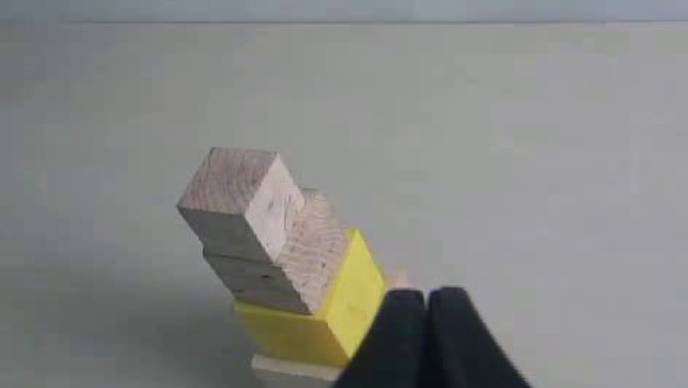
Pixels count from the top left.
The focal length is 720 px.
If you pull the grainy wood cube at (239,203) toward the centre of the photo, on which side of it are you, left or right?
Right
Which half of the picture would contain the grainy wood cube at (239,203), right or left, after a flip that keeps the left and right edges where they are?
Left
To drag a selection box from the center of the grainy wood cube at (239,203) to the center of the yellow cube at (324,337) in top-origin pixel coordinates, would the y displacement be negative or positive?
Positive
